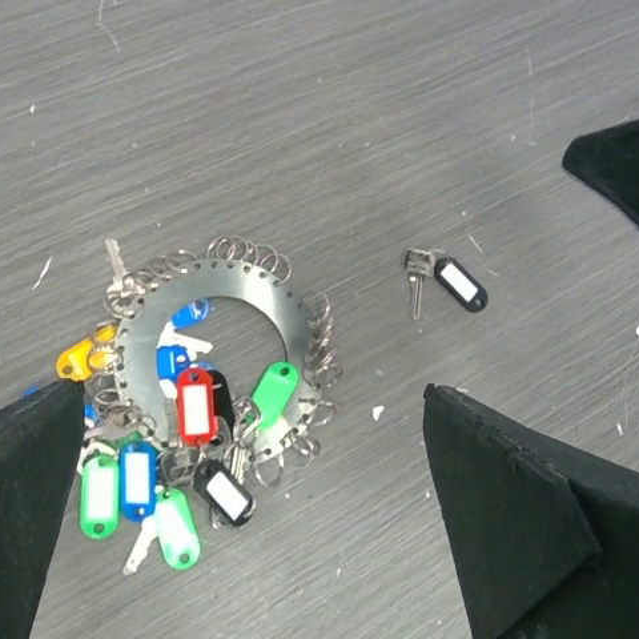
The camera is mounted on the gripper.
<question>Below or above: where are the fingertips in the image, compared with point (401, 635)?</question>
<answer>Above.</answer>
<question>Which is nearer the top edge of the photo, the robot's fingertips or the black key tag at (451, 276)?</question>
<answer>The black key tag at (451, 276).</answer>
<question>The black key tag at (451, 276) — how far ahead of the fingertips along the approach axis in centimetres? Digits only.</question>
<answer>21.3</answer>
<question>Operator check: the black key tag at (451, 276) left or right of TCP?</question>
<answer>right</answer>
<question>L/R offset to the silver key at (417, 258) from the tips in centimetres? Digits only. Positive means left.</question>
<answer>-11.7</answer>
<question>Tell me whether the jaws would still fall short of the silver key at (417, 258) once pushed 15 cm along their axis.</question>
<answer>Yes.</answer>
